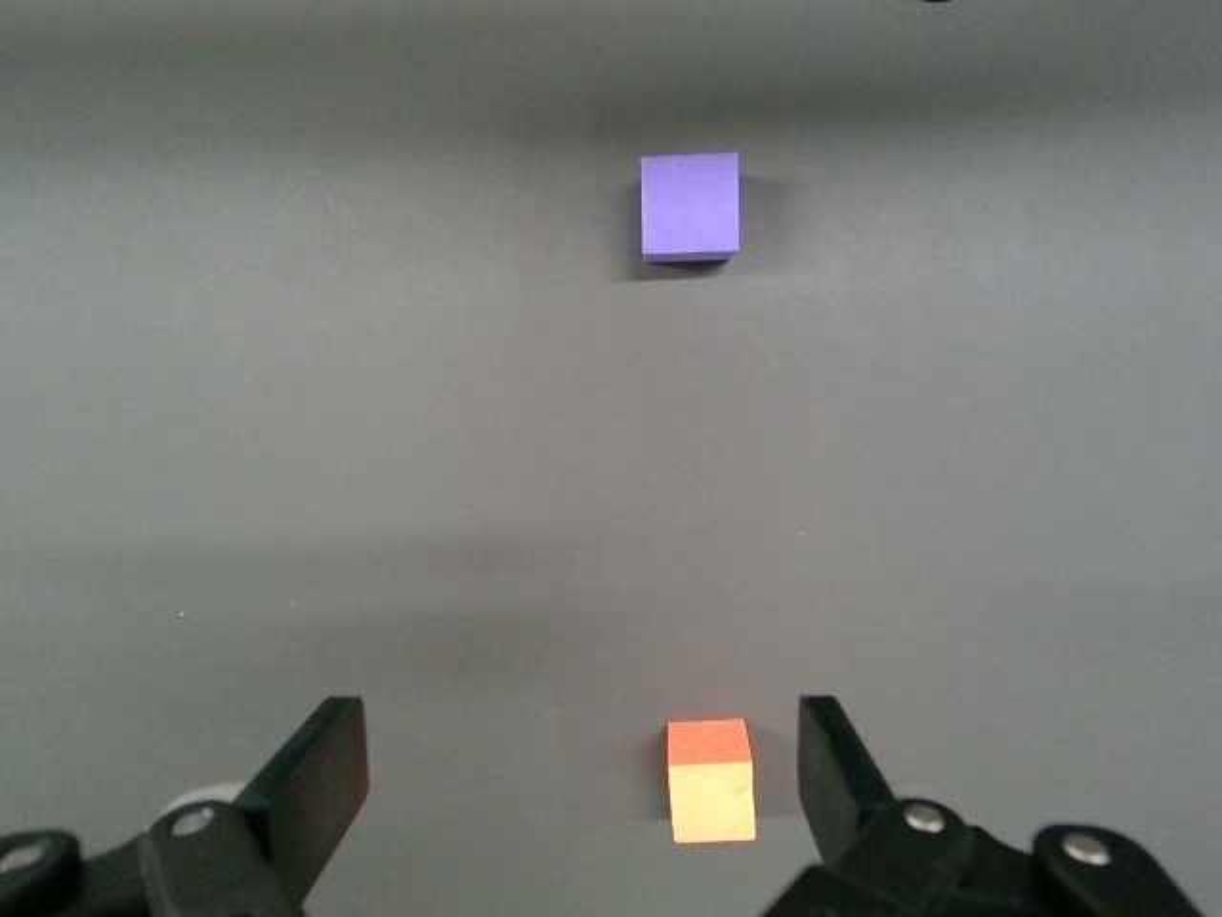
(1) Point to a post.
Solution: I can't tell, because I don't see any post.
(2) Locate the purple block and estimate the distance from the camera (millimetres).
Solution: (692, 205), 477 mm
